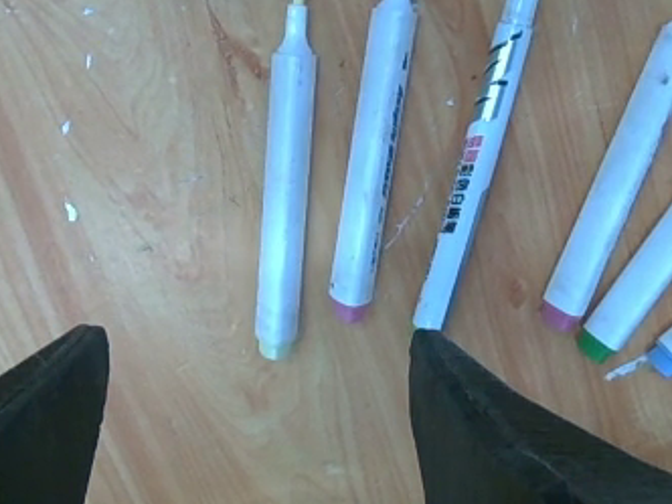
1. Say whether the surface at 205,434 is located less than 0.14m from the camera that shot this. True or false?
False
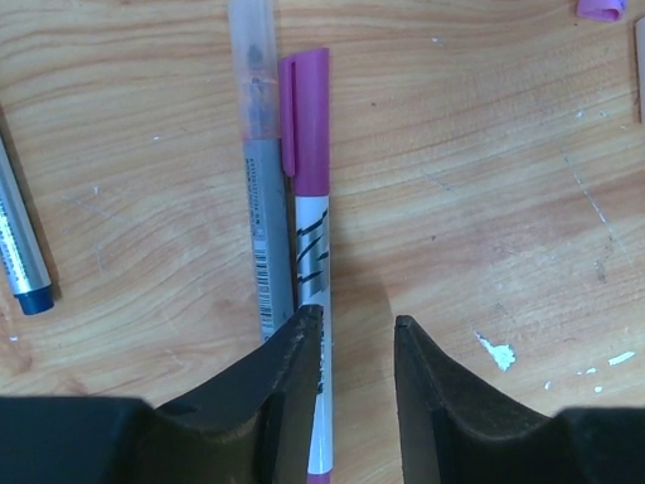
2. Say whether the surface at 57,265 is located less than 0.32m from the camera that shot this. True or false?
True
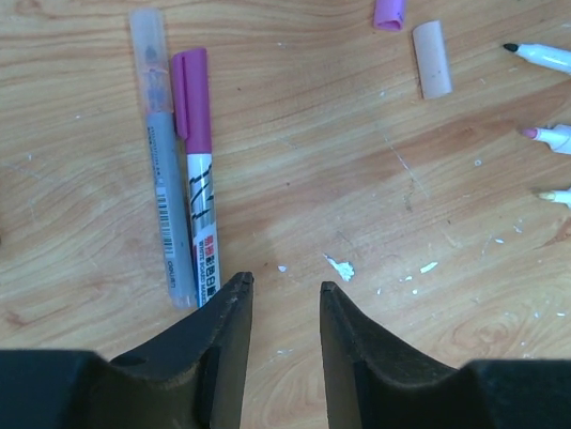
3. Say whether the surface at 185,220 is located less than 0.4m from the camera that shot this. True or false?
True
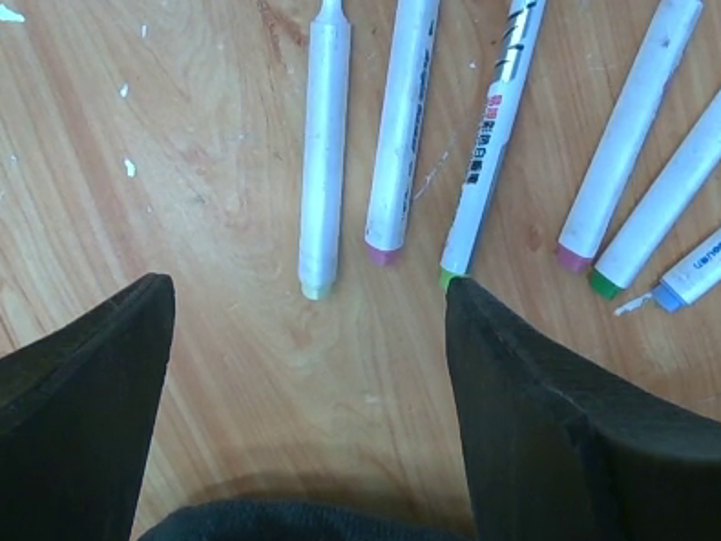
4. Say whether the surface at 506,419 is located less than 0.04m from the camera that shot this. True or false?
False
